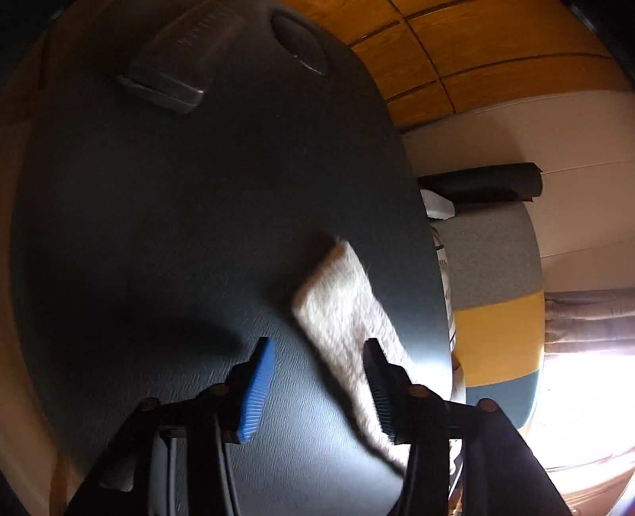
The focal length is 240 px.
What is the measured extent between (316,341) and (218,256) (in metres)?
0.09

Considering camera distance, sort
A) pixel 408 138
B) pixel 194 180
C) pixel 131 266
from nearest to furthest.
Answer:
pixel 131 266 → pixel 194 180 → pixel 408 138

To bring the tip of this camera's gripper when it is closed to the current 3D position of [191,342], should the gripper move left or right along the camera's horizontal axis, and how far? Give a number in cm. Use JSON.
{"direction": "left", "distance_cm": 6.3}

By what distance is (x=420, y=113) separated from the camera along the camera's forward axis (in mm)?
923

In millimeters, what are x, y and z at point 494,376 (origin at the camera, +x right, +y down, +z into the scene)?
(801, 445, 820)

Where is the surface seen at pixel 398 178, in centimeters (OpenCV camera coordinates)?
(13.6, -16.6, 36.6)

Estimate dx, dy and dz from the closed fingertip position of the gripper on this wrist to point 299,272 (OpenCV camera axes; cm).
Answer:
(-1.2, -3.8, 4.1)

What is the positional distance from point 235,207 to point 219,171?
0.088ft

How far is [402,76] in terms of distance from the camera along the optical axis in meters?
0.64

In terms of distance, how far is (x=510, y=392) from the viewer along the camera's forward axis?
30.85 inches

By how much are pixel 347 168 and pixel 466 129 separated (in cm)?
120.6

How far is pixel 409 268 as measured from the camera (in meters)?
0.32

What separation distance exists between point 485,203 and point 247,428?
1088 mm

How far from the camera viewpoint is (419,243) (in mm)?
375

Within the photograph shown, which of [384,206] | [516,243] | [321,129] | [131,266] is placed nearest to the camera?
[131,266]

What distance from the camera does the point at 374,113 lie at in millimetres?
363

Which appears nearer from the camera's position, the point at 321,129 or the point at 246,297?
the point at 246,297

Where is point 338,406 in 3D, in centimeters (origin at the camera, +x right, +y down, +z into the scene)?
(1.8, 10.4, 17.8)

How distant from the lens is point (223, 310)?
125 mm

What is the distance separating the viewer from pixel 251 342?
13.4cm

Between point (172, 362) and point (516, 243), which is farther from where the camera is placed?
point (516, 243)

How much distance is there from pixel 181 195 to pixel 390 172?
0.32 m

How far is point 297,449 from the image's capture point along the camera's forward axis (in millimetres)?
141

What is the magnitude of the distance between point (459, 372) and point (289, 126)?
1086mm

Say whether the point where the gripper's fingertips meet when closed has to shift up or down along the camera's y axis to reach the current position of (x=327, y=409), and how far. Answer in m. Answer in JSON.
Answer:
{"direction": "down", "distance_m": 0.066}

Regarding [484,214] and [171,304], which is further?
[484,214]

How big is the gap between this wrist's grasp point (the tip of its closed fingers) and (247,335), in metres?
0.04
